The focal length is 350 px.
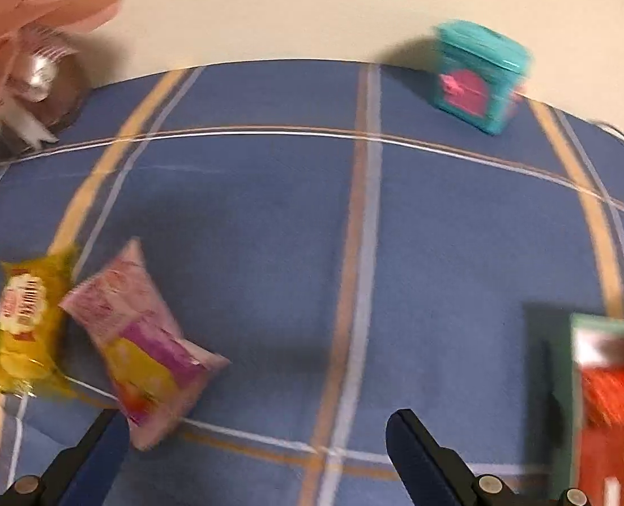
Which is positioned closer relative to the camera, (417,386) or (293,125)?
(417,386)

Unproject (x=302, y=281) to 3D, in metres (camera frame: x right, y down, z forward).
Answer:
(-0.005, 0.017, 0.201)

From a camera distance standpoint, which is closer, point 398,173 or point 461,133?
point 398,173

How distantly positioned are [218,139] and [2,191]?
27.7 cm

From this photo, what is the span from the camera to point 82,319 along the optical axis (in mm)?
156

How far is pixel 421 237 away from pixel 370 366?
9.1 cm

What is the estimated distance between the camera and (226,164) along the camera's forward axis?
0.26 meters

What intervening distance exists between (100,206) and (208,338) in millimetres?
159

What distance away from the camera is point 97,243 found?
0.737 feet

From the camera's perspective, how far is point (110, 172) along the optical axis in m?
0.27

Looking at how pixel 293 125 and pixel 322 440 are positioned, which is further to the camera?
pixel 293 125

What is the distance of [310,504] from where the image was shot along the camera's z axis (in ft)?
0.44

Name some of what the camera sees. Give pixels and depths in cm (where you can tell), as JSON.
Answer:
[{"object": "yellow snack bag", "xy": [25, 325], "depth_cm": 14.3}, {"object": "green-rimmed tray", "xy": [559, 376]}, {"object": "pink snack bag", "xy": [143, 342], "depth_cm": 14.6}, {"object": "teal box", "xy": [480, 77], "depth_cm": 24.5}]

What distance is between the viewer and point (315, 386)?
0.17m

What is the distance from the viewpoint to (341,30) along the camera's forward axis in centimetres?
33.0

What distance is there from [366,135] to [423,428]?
23.5 centimetres

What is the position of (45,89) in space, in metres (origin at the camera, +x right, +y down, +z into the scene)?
(-0.240, -0.177, 0.236)

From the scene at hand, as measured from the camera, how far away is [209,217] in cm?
23.0
